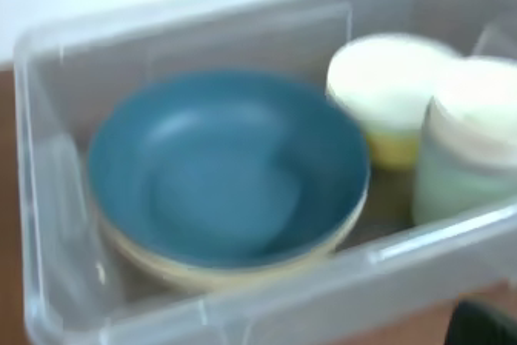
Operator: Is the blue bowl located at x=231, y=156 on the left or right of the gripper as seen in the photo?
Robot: Right
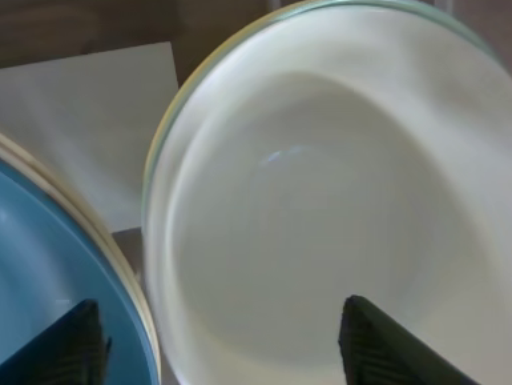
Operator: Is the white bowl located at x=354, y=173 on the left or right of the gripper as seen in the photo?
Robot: Right
